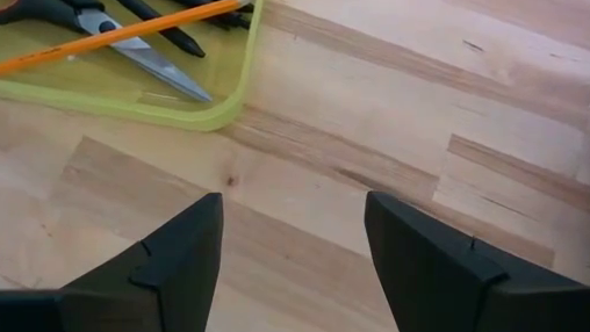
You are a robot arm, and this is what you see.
How far past the fingertips, in the pointing direction, is the orange pencil seen at <106, 36> (centimeters)? Digits only.
14.0
Give me the side offset to the orange pencil seen at <106, 36>, measured from the fingertips. Report lengths in centimeters.
left by 10.8
Report the orange pencil seen at <106, 36>'s offset above or below the gripper's aim line in the gripper's frame. Report lengths in centimeters.
up by 4.0
